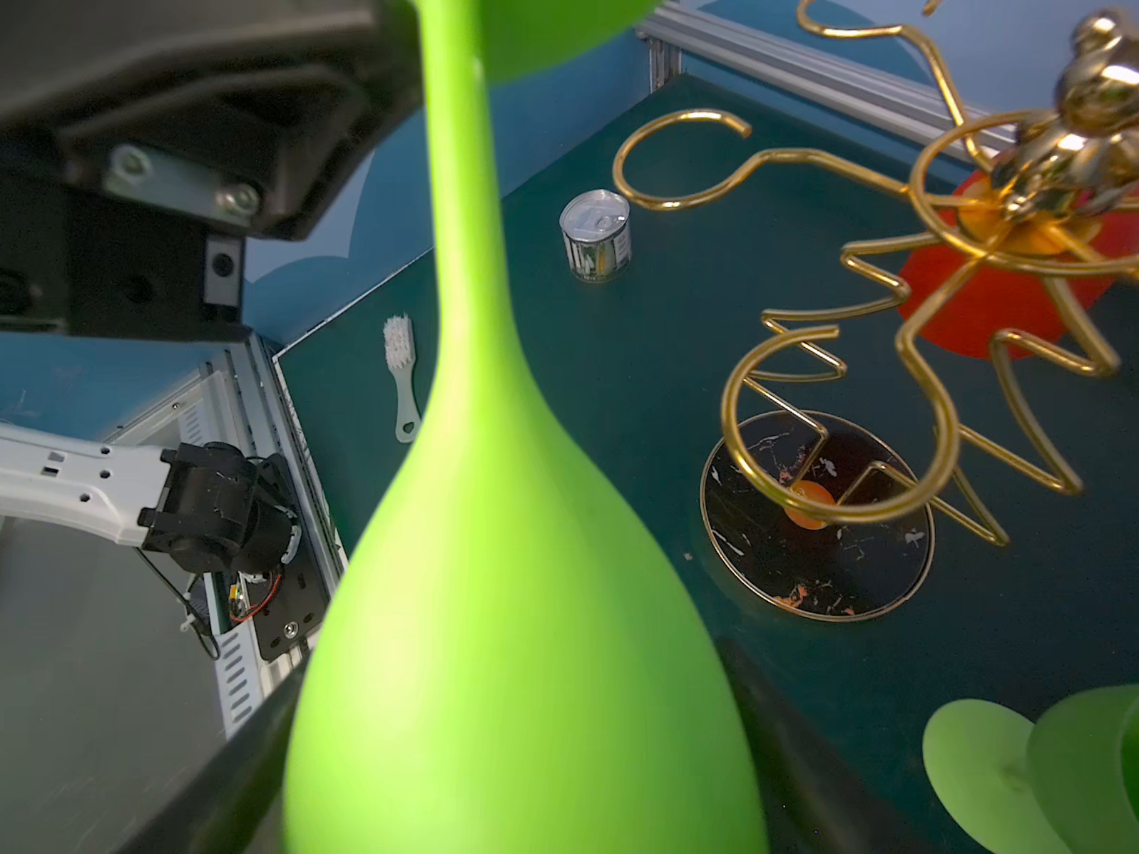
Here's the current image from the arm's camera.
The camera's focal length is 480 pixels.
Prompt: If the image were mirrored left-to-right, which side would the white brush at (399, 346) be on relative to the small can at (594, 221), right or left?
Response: right

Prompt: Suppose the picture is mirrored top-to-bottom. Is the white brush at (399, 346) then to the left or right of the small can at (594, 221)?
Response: left

